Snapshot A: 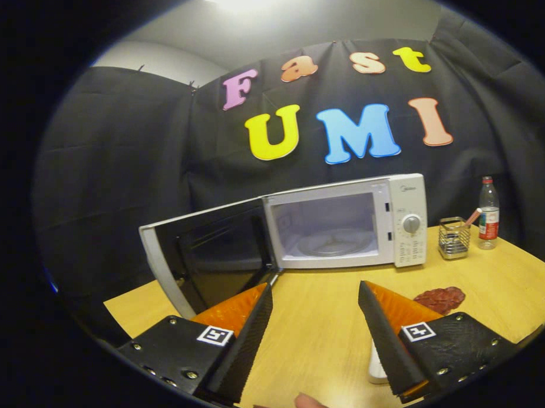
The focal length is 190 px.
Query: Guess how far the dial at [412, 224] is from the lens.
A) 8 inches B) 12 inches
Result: B
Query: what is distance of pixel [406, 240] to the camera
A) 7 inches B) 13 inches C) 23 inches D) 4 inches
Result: B
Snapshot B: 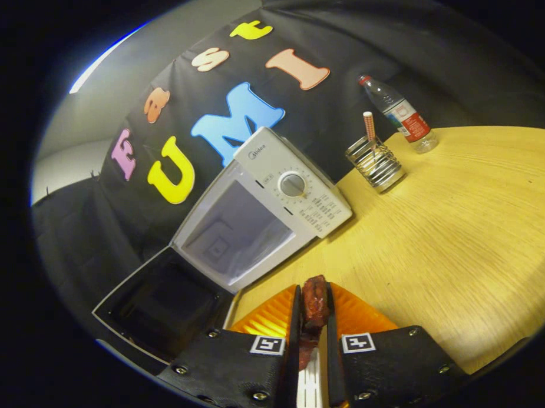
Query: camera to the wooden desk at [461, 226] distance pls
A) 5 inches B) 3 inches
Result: A
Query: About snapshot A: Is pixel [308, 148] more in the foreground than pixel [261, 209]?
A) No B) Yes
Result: A
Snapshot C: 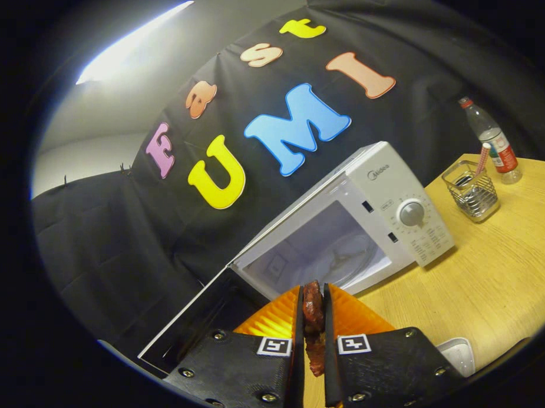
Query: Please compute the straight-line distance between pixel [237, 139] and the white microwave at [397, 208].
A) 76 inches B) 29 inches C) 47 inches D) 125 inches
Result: B
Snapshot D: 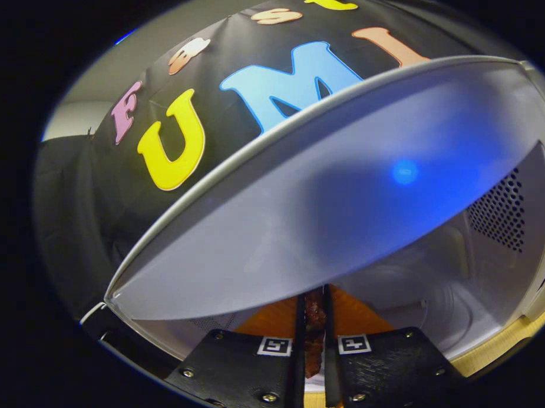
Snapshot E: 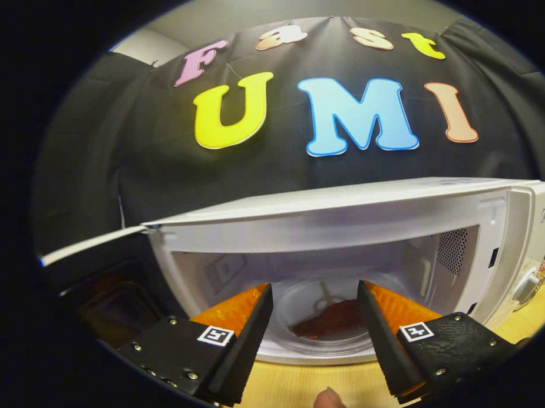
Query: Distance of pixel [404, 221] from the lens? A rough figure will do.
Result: 4 inches
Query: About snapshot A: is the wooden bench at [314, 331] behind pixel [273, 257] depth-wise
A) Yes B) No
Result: B
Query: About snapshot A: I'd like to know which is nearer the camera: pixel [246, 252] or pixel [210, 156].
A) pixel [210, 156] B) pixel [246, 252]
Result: B
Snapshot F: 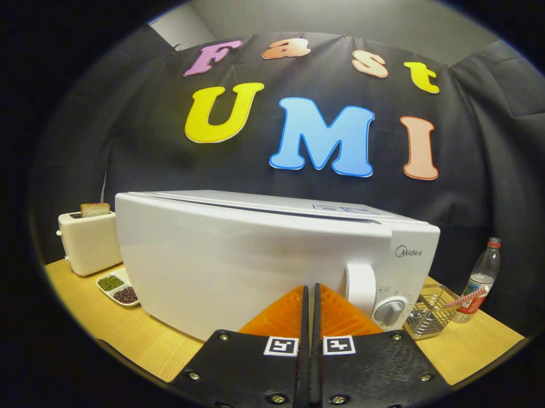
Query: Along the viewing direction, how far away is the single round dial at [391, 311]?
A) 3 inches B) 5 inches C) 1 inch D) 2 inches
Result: B
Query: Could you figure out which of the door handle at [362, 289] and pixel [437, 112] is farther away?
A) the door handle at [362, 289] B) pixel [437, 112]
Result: B
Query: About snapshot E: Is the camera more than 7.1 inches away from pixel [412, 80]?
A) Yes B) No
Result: A
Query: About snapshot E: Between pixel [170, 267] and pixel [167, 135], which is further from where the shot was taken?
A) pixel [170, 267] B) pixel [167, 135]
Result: B
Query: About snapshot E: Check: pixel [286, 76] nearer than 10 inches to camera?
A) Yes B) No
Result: B
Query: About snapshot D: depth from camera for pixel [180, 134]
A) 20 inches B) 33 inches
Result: A
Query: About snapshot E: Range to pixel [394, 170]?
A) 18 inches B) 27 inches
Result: A
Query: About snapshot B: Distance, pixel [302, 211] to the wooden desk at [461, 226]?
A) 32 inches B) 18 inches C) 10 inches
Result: C
